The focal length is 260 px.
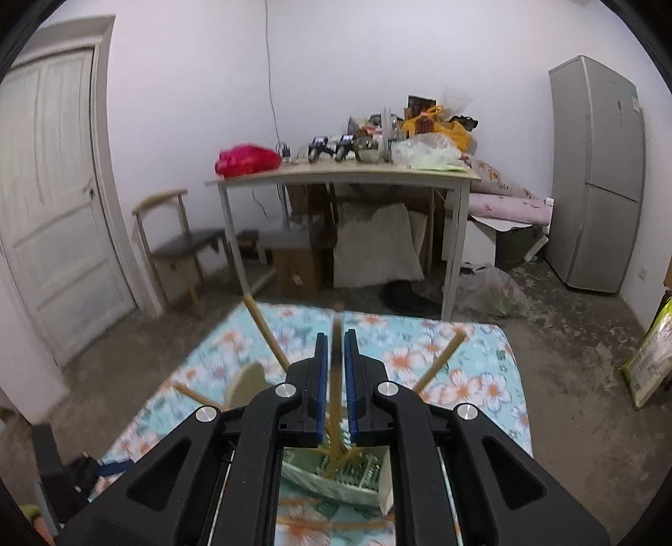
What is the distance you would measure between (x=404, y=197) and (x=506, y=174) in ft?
2.929

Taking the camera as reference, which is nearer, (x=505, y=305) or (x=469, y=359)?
(x=469, y=359)

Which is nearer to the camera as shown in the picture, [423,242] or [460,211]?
[460,211]

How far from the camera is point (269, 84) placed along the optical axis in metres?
1.931

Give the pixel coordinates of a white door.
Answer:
(51, 189)

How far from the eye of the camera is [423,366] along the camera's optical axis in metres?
0.350

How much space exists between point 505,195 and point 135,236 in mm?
2480

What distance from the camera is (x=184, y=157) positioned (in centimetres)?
139.1

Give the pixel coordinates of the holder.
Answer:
(336,475)

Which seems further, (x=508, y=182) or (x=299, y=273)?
(x=508, y=182)

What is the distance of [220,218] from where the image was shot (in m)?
1.784

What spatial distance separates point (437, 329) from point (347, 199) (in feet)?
5.254

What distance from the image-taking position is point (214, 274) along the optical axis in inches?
71.15

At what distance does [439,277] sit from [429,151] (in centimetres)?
91.3

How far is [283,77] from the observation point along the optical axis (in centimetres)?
185.5

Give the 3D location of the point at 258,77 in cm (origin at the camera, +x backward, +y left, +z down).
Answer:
(-179.0, 69.2, -184.8)

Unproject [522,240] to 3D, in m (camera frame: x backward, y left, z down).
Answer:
(-1.521, -1.396, -0.279)

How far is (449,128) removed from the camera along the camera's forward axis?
4.438ft

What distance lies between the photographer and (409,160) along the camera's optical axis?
858 mm

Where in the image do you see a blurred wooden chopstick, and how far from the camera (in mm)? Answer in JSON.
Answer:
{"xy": [336, 395], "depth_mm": 111}

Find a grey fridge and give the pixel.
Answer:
[597, 177]
